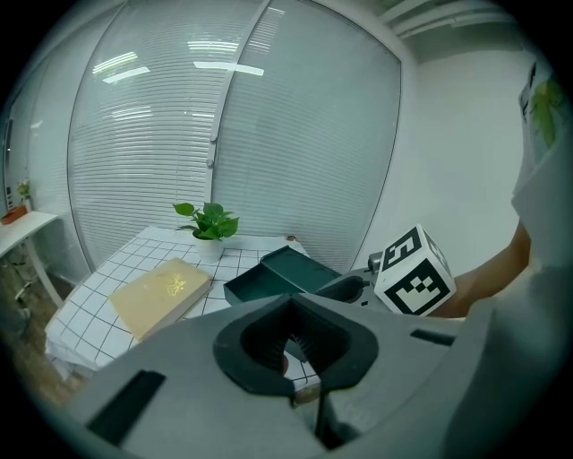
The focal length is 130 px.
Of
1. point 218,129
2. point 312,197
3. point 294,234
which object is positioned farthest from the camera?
point 294,234

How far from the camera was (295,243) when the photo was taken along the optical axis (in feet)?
2.33

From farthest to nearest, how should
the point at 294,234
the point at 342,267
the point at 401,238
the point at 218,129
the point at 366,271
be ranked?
the point at 342,267
the point at 294,234
the point at 218,129
the point at 366,271
the point at 401,238

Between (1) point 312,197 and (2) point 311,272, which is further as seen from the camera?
(1) point 312,197

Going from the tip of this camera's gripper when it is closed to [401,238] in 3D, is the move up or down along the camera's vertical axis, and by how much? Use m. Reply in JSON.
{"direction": "up", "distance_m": 0.042}

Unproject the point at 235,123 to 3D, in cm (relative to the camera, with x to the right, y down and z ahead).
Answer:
(-23.1, -47.3, 49.1)

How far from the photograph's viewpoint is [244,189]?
62.4 cm

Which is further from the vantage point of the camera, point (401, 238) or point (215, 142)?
point (215, 142)

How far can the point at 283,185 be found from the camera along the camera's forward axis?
66.9 cm

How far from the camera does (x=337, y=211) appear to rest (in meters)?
0.83

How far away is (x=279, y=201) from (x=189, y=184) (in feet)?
1.49

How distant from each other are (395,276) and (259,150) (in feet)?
2.18

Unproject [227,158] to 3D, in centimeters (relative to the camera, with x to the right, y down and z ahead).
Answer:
(-27.2, -32.3, 54.5)

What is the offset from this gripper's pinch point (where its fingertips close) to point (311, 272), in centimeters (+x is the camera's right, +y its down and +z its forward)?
(6.1, 7.5, 27.4)

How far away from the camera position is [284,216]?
2.425 feet

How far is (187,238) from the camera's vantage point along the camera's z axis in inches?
20.71

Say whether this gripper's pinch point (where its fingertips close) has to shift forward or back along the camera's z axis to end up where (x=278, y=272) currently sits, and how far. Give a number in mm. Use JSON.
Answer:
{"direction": "forward", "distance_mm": 248}

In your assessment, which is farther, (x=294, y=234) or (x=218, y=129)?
(x=294, y=234)

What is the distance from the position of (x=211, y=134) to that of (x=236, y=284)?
23.64 inches

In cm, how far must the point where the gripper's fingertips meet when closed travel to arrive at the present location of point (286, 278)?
24.7

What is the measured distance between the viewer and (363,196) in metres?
0.85

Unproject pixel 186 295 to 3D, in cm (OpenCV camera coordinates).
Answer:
(-22.2, 14.6, 24.0)

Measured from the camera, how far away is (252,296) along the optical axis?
338 mm

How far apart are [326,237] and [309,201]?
287 mm

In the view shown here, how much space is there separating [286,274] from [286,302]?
272 millimetres

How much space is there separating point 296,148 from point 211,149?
396mm

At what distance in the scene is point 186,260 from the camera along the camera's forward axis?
0.40 metres
